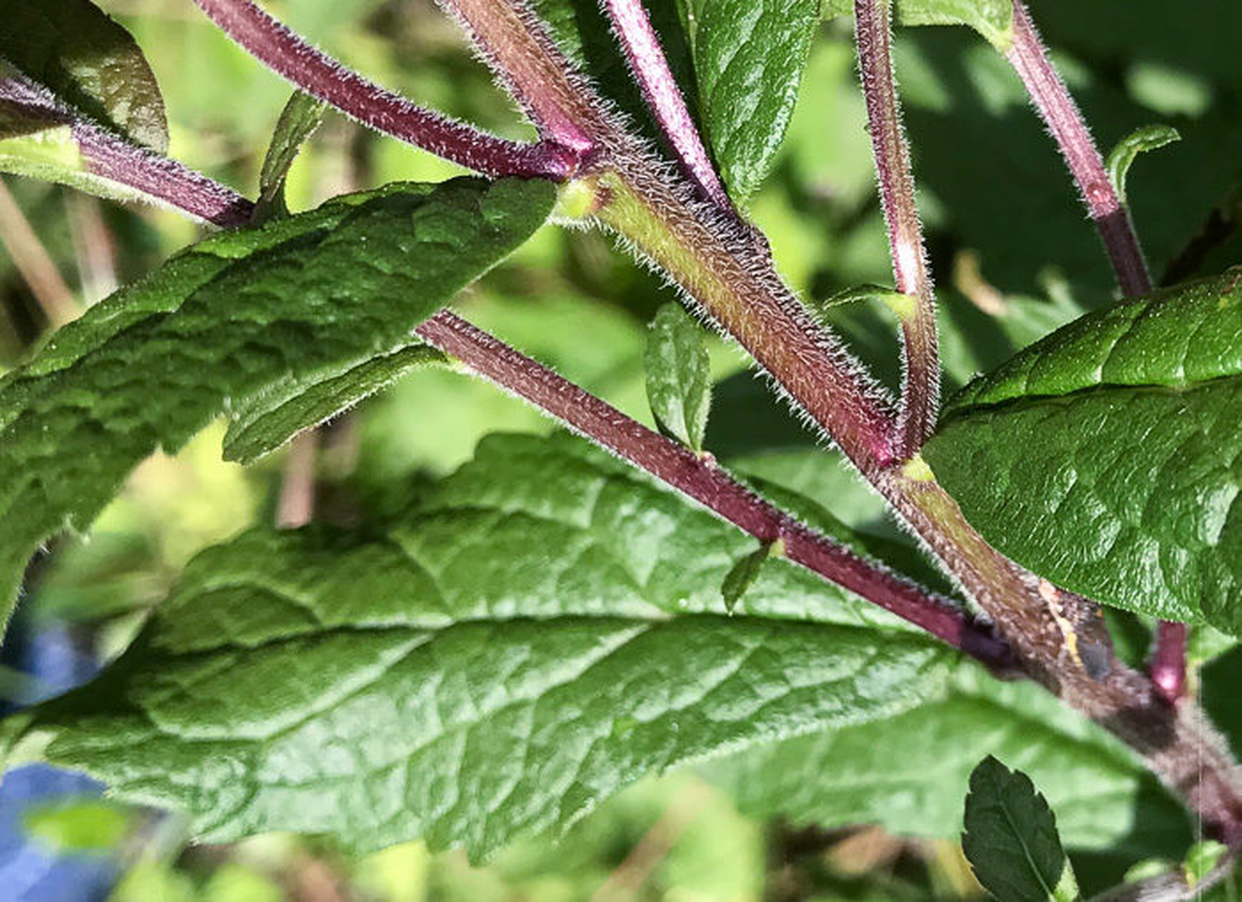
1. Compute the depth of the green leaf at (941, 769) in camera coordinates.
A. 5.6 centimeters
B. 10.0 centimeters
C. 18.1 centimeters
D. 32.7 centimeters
C
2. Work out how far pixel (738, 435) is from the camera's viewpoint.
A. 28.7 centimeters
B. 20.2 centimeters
B
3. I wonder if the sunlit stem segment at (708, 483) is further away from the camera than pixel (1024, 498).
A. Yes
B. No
A
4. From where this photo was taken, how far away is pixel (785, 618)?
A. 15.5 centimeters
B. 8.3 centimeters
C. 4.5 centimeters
A
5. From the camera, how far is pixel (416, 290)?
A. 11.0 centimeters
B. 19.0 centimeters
A
